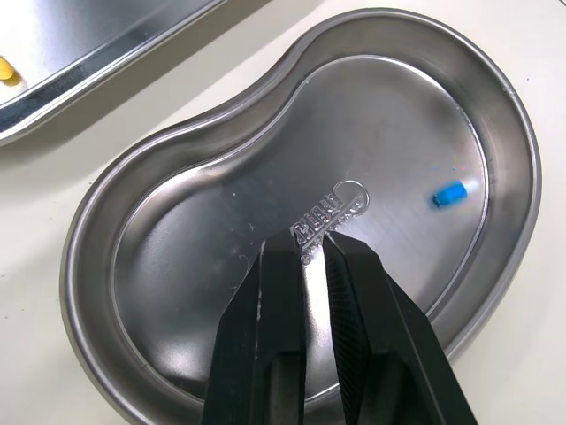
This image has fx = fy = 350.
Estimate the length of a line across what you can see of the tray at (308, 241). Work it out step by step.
Actual span ≈ 17.7 cm
Opposite edges: (95, 382), (520, 102)
Span in pixels = √((520 - 95)² + (382 - 102)²) = 509 px
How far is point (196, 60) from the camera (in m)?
0.147
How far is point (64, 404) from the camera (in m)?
0.111
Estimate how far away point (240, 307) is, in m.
0.067
